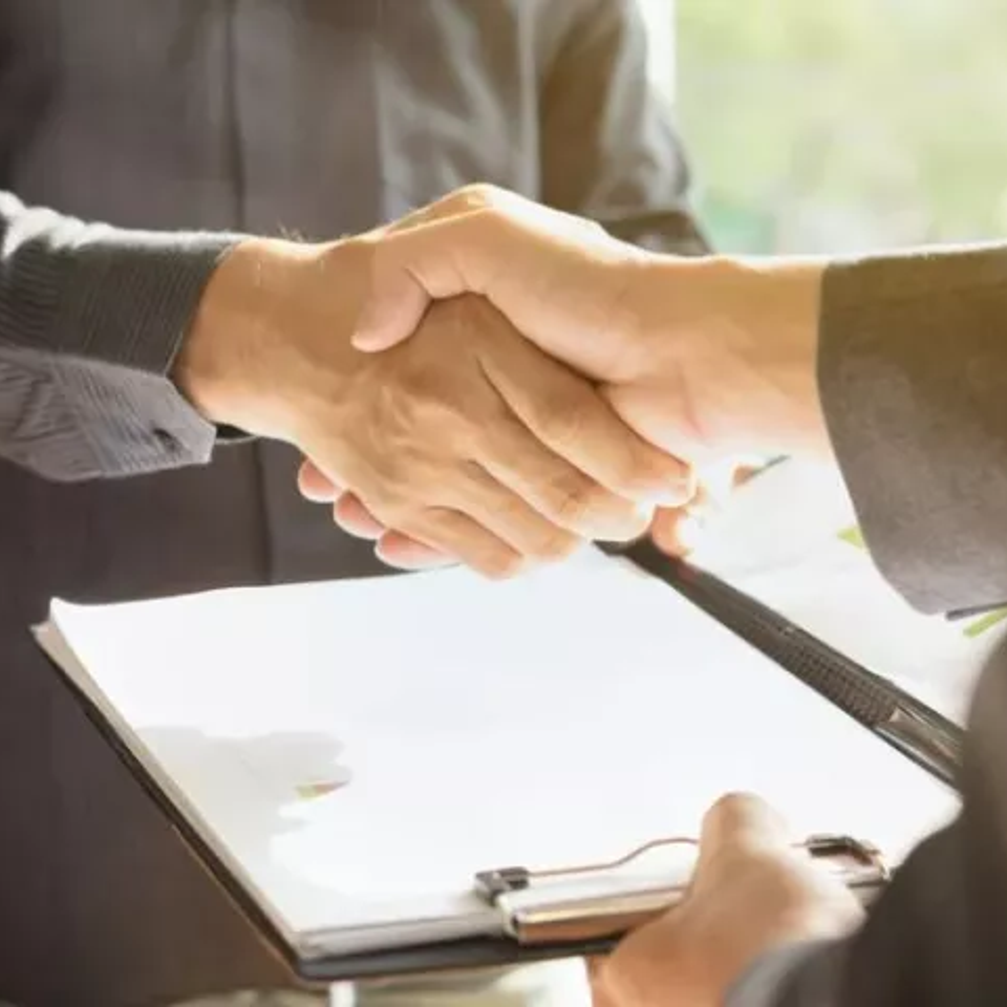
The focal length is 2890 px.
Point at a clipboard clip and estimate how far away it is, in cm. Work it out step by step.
Position in the image: (638, 890)
Edges: (487, 903), (882, 856)
Size in pixels = sqrt((882 - 487)^2 + (903 - 856)^2) = 398 px
Actual size ≈ 12.2 cm
Depth = focal length * actual size / size in pixels = 2890 * 12.2 / 398 = 88.6 cm
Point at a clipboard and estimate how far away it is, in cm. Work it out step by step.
Position in the image: (500, 890)
Edges: (198, 859), (871, 896)
Size in pixels = sqrt((871 - 198)^2 + (896 - 859)^2) = 674 px
Actual size ≈ 20.6 cm
Depth = focal length * actual size / size in pixels = 2890 * 20.6 / 674 = 88.3 cm
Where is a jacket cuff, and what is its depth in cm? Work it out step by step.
Position in the image: (135, 345)
Edges: (131, 475), (139, 231)
Size in pixels = sqrt((139 - 131)^2 + (475 - 231)^2) = 244 px
Actual size ≈ 9.7 cm
Depth = focal length * actual size / size in pixels = 2890 * 9.7 / 244 = 114.9 cm
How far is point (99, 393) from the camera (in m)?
1.173
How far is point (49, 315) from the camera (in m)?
1.160
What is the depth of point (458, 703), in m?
1.061
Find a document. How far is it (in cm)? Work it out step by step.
Position in the image: (460, 735)
Edges: (76, 684), (951, 798)
Size in pixels = sqrt((951 - 76)^2 + (798 - 684)^2) = 882 px
Actual size ≈ 31.4 cm
Depth = focal length * actual size / size in pixels = 2890 * 31.4 / 882 = 102.9 cm
